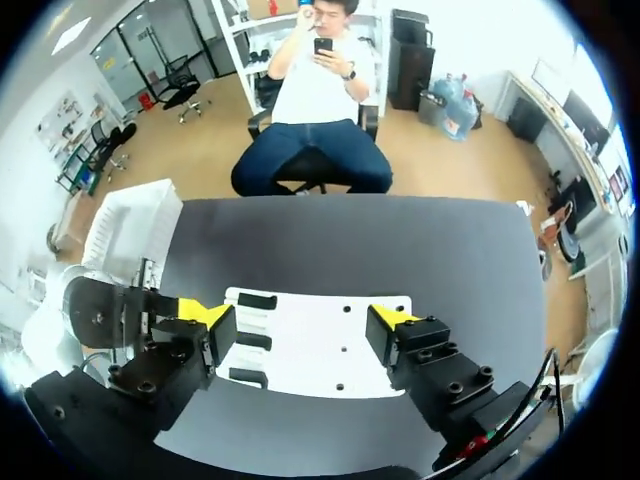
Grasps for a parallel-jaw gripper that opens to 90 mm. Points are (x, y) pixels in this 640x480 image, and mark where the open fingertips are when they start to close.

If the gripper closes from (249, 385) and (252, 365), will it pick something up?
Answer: Yes

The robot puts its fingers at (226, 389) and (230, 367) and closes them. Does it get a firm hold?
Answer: No

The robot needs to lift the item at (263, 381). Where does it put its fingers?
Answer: [[249, 387], [253, 363]]

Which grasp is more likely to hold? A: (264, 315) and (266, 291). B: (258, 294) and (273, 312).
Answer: A

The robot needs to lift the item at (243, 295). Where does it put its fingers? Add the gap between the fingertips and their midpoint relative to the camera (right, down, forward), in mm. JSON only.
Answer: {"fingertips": [[259, 315], [262, 290]], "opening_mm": 41, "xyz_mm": [-74, 109, 311]}

